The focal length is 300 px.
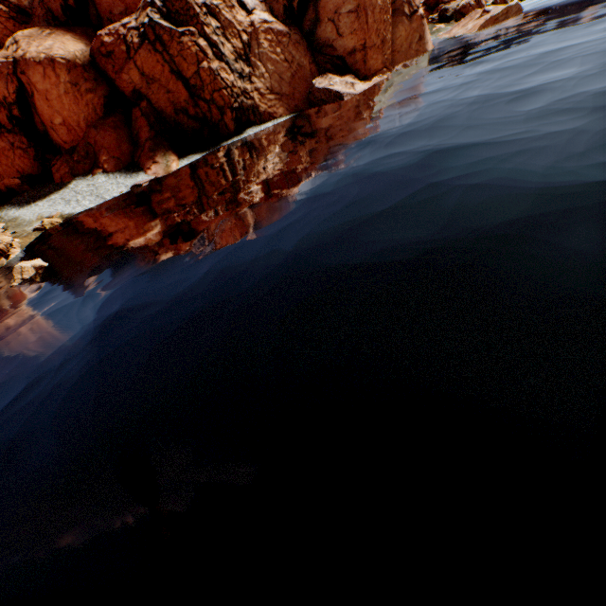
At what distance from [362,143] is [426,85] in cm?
1477

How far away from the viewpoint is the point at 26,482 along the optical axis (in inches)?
305

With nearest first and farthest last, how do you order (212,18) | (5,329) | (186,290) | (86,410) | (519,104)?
(86,410), (186,290), (5,329), (519,104), (212,18)

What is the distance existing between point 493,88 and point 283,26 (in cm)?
3018

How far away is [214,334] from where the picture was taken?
10.0 meters

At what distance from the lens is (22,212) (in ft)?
121

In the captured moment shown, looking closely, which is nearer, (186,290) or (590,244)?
(590,244)

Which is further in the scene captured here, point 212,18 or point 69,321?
point 212,18

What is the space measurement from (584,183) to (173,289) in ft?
51.8

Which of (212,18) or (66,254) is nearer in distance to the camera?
(66,254)

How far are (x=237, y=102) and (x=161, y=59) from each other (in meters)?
9.18

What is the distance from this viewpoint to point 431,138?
1780cm

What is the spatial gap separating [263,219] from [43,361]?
1143 centimetres

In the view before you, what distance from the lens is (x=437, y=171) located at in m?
14.2

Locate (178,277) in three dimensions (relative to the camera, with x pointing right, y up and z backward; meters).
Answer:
(-5.73, 1.15, -13.94)

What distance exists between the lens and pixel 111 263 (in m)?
17.9

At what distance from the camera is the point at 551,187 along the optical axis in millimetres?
10578

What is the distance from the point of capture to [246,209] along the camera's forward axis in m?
18.0

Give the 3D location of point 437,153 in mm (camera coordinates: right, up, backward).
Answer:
(7038, 7779, -15805)

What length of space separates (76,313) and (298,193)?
1286cm

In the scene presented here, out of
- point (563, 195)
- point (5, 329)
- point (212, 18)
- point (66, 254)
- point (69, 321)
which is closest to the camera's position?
point (563, 195)

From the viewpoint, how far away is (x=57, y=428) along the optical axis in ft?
29.2

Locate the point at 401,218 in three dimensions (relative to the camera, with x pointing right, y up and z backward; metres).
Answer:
(3.95, 3.38, -12.09)
